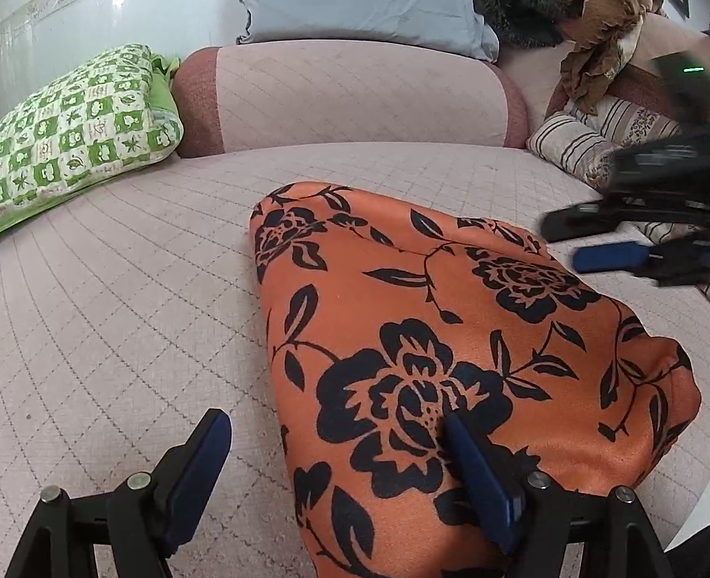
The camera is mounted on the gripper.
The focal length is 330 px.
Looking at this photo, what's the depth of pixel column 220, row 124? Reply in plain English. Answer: From the viewpoint of this photo, pixel column 220, row 124 is 19 inches away.
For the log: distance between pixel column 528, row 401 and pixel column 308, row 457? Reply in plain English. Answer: Between pixel column 528, row 401 and pixel column 308, row 457, the distance is 3 inches.
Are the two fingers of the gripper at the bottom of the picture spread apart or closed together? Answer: Spread apart
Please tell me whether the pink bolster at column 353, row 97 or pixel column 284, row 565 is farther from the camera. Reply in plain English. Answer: Of the pink bolster at column 353, row 97 and pixel column 284, row 565, the more remote from the camera is the pink bolster at column 353, row 97.
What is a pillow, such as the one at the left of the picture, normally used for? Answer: It is normally used to support the head while a person rests or sleeps.
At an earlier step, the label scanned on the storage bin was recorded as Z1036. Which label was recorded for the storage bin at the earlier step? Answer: Z1036
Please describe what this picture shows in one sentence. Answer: An orange fabric item with a dark floral pattern lies on a pale quilted surface among several cushions, with black and blue gripper fingers in view.
